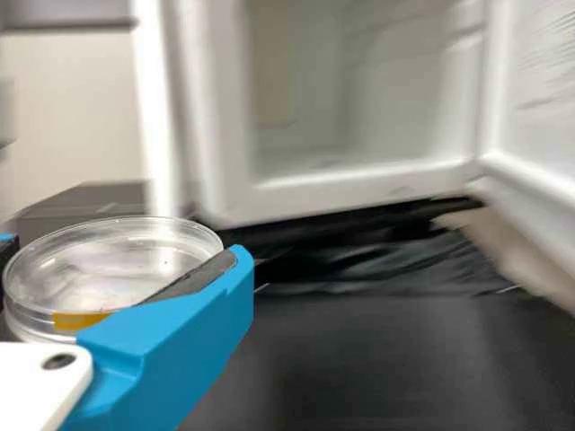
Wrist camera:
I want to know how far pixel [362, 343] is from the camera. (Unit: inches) 10.7 inches
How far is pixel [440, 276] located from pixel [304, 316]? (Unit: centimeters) 14.3 centimeters
